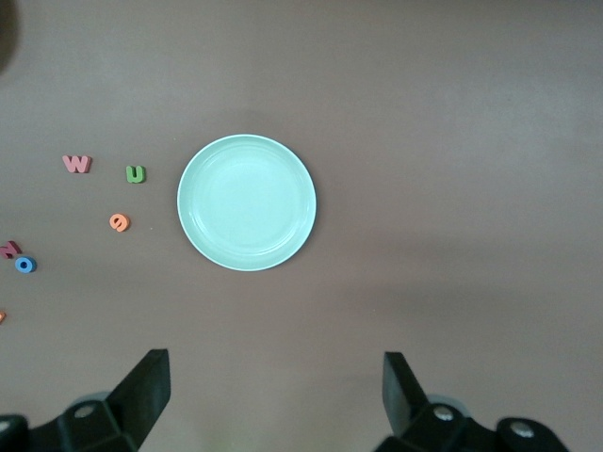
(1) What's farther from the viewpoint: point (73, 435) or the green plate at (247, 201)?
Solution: The green plate at (247, 201)
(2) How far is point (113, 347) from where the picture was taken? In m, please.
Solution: 0.595 meters
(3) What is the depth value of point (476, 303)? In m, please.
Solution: 0.589 meters
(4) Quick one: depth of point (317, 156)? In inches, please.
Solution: 21.2 inches
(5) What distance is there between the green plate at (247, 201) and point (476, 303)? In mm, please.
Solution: 401 millimeters
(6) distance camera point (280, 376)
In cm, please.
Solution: 61.0 centimeters
